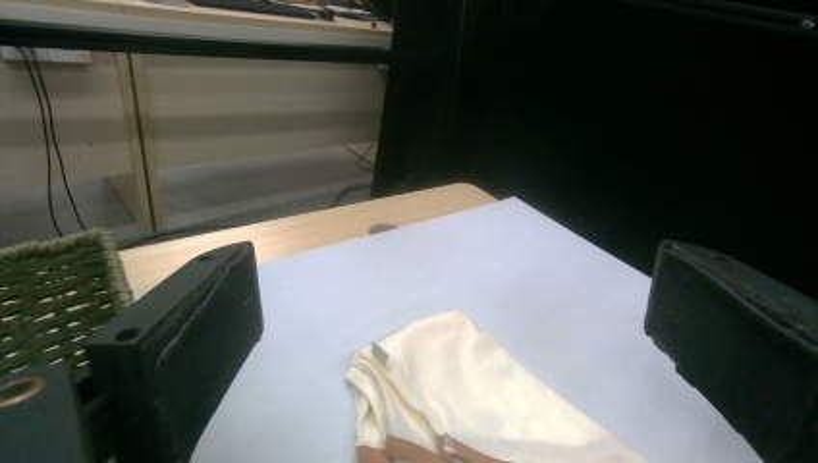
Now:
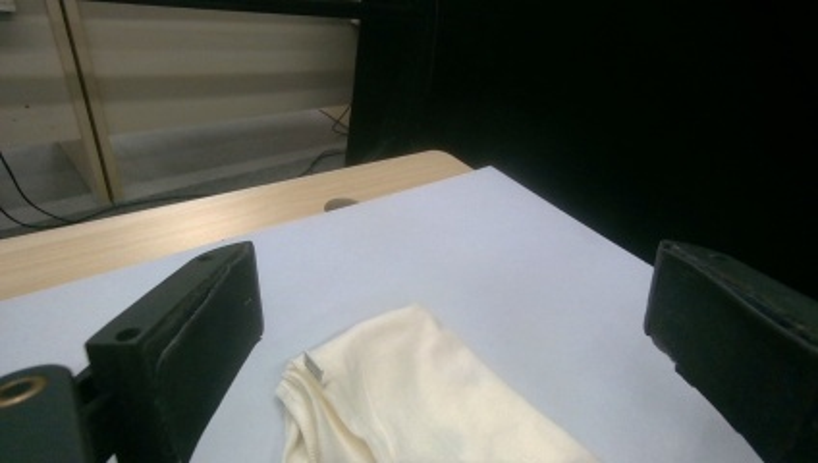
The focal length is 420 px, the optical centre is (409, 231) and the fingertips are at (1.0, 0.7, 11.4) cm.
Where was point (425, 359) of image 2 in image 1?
[468, 354]
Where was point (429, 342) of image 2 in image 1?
[470, 341]
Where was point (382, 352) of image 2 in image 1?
[432, 346]
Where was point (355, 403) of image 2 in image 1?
[412, 385]
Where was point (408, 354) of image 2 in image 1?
[453, 349]
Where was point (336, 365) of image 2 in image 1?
[397, 354]
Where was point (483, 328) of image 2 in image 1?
[514, 333]
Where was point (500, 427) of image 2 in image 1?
[533, 411]
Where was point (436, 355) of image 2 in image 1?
[477, 352]
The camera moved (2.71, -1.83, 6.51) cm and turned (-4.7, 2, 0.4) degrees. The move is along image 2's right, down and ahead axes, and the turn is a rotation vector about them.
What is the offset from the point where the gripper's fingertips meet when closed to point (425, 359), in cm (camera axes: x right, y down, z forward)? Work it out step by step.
Same point in image 1: (468, 354)
Lens distortion: small
With the camera's turn undone = (468, 354) rotated by (4.7, -2, -0.4) degrees = (453, 317)
Parallax in y = 317 - 359 = -42 px
Pixels from centre = 317 - 231 = 86 px
Depth = (focal length · move down - pixels from centre · move ahead) / parallax = (420 · (-1.83) - 86 · 6.51) / (-42) = (-768.6 - 559.86) / (-42) = -1328.46 / (-42) = 31.6 cm
Right of the camera = (x - centre x) · depth / focal length = (425 - 409) · 31.6 / 420 = 1.2 cm
Down from the camera = (y - centre y) · depth / focal length = (359 - 231) · 31.6 / 420 = 9.6 cm
Offset = (right, down, depth) - fingertips = (1.2, 9.6, 31.6) - (1.0, 0.7, 11.4) = (0.2, 8.9, 20.2) cm
Between the fingers? no
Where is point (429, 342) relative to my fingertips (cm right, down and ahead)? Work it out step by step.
Same point in image 1: (470, 341)
Lens distortion: small
With the camera's turn undone = (470, 341) rotated by (4.7, -2, -0.4) degrees = (455, 304)
Parallax in y = 304 - 342 = -38 px
Pixels from centre = 304 - 231 = 73 px
Depth = (focal length · move down - pixels from centre · move ahead) / parallax = (420 · (-1.83) - 73 · 6.51) / (-38) = (-768.6 - 475.23) / (-38) = -1243.83 / (-38) = 32.7 cm
Right of the camera = (x - centre x) · depth / focal length = (429 - 409) · 32.7 / 420 = 1.6 cm
Down from the camera = (y - centre y) · depth / focal length = (342 - 231) · 32.7 / 420 = 8.6 cm
Offset = (right, down, depth) - fingertips = (1.6, 8.6, 32.7) - (1.0, 0.7, 11.4) = (0.6, 7.9, 21.3) cm
Between the fingers? no
